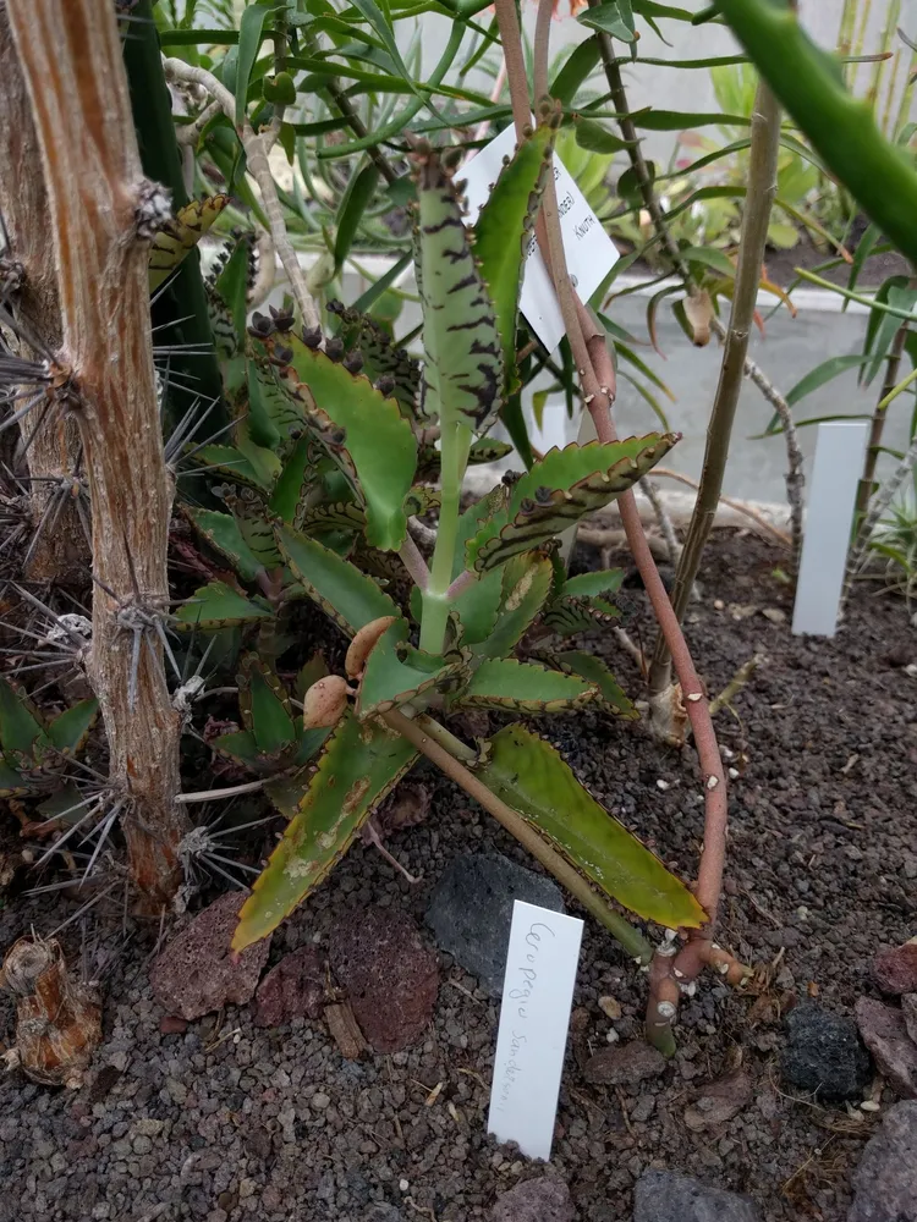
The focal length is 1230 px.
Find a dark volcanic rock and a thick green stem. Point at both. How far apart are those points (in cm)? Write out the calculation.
Dark volcanic rock: at (484, 911), depth ≈ 49.2 cm
Thick green stem: at (732, 361), depth ≈ 50.0 cm
Gap across the image ≈ 24.4 cm
Depth gap = 50.0 - 49.2 = 0.8 cm
Distance = √(gap across the image² + depth gap²) = √(24.4² + 0.8²) = 24.4 cm
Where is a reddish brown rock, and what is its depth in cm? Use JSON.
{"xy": [385, 975], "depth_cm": 48.2}
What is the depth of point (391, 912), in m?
0.50
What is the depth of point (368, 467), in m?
0.44
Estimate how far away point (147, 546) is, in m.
0.41
